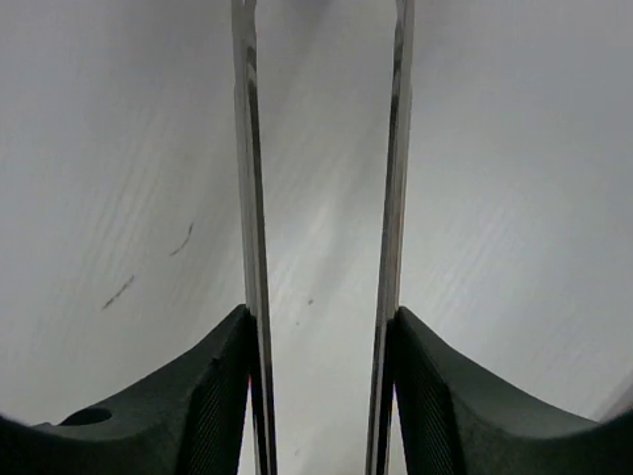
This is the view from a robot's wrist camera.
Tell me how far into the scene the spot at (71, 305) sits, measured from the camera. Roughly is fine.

~24 cm.

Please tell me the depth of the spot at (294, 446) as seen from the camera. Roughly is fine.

~27 cm.

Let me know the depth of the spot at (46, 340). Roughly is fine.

~25 cm.

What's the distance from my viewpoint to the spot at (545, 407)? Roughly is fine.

~8 cm.

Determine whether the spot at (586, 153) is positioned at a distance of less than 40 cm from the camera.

Yes.

